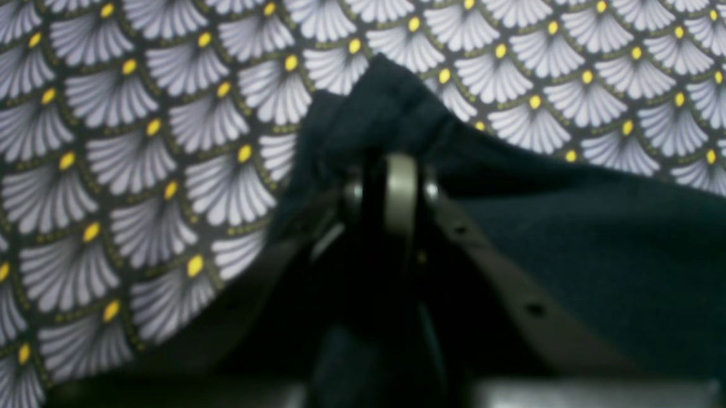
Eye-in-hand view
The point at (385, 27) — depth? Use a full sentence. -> The distance from the camera to the point at (385, 27) is 176 mm.
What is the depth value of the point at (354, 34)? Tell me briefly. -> The point at (354, 34) sits 176 mm from the camera.
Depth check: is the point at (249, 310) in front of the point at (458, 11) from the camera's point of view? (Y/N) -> Y
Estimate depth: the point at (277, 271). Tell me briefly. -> The camera depth at the point at (277, 271) is 73 mm.
